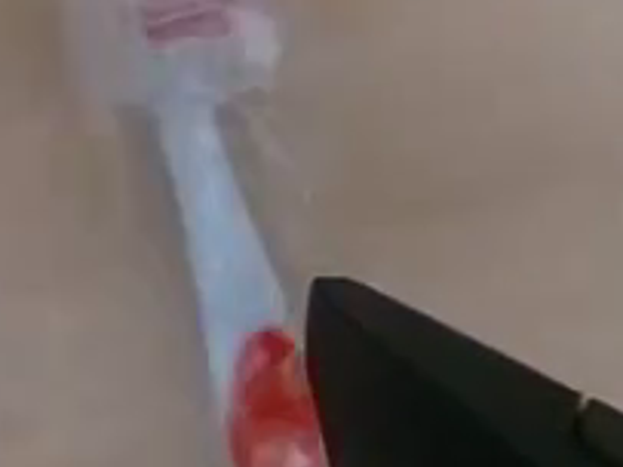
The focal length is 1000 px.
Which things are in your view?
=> white and red item, black gripper finger, beige surface
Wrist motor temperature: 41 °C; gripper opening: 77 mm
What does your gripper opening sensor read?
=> 77 mm
Any idea how far the spot at pixel x=517, y=235 is from the spot at pixel x=366, y=105? (Unit: millimetres) A rough figure will do. Use a full sentence.
=> Going straight from the spot at pixel x=517, y=235 to the spot at pixel x=366, y=105 covers 25 millimeters.
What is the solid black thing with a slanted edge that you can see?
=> gripper
How far apart are the spot at x=219, y=244 and the spot at pixel x=47, y=182 in real space, point to point? (Unit: millimetres) A rough figure will do. Use a full sentence.
=> The actual distance between the spot at x=219, y=244 and the spot at pixel x=47, y=182 is close to 23 millimeters.
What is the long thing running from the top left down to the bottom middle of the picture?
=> a long, thin white and red item
